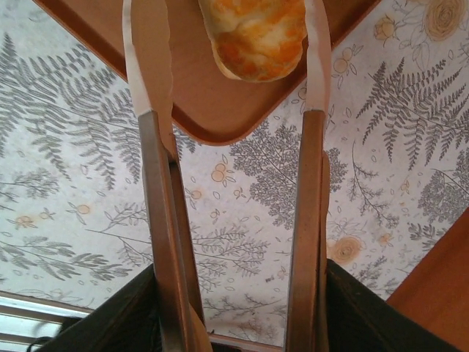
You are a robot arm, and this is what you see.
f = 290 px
Operator: How much approach distance remains between the fingertips and the croissant?
Robot: 10.9 centimeters.
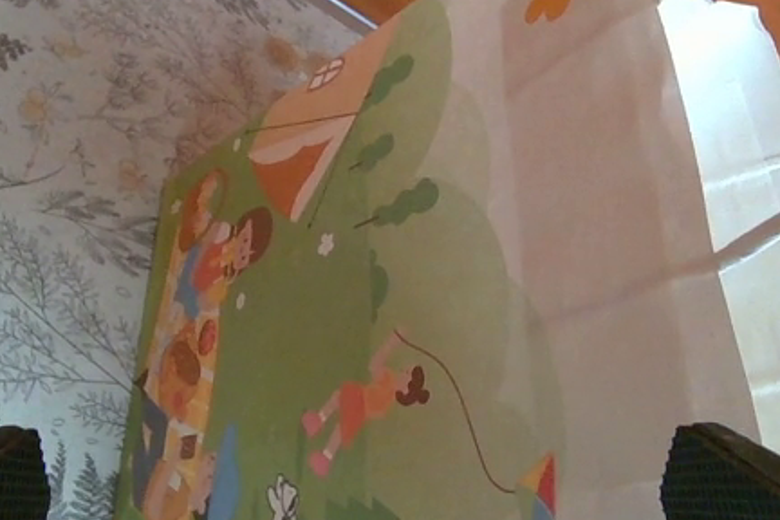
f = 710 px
Operator: How much approach distance remains between the fingertips and the paper bag at (445,271)?
Robot: 10.6 centimeters.
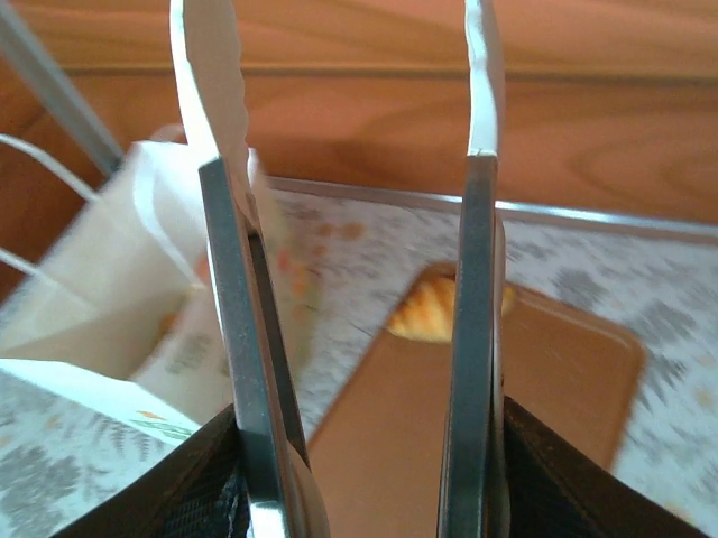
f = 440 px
Operator: How much approach distance remains between the fingertips and the brown board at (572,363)?
Robot: 30.3 centimeters.
